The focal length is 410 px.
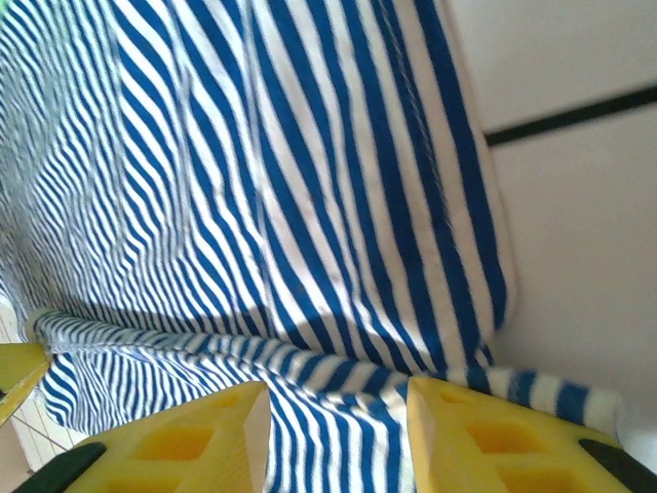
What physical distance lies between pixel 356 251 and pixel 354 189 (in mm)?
17

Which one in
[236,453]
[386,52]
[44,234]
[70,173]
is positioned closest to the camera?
[236,453]

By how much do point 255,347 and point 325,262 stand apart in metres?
0.05

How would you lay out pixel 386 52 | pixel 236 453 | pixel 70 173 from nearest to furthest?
pixel 236 453, pixel 386 52, pixel 70 173

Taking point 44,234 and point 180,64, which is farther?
point 44,234

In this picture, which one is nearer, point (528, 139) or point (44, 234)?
point (528, 139)

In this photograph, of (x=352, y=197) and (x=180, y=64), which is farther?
(x=180, y=64)

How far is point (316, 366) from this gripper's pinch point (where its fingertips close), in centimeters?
3.5

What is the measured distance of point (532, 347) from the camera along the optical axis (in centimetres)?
9.7

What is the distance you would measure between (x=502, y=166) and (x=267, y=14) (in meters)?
0.08

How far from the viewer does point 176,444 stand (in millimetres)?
72

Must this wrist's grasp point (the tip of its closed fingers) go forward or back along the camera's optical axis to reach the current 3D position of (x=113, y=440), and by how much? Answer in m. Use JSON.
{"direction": "back", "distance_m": 0.028}

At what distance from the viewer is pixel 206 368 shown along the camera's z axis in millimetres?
170

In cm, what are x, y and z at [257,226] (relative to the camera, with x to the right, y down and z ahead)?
(-2.4, -0.8, 13.9)

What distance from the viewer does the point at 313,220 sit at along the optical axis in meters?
0.12

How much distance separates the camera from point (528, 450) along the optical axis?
6.7cm

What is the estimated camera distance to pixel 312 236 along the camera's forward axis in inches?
4.93

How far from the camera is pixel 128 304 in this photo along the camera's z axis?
227 mm

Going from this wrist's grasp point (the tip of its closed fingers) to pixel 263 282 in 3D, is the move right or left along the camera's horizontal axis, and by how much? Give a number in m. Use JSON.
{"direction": "left", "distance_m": 0.025}

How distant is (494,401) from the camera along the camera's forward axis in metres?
0.08

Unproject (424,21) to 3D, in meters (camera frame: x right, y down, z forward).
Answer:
(0.021, -0.051, 0.089)

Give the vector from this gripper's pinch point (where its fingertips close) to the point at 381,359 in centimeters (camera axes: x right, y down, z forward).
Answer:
(1.4, -0.2, 2.7)

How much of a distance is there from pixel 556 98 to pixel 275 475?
0.553 ft

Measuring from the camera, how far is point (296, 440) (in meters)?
0.15

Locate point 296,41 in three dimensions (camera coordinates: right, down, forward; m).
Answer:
(-0.009, -0.057, 0.109)

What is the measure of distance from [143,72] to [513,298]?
154 millimetres

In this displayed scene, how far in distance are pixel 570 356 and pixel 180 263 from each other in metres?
0.15
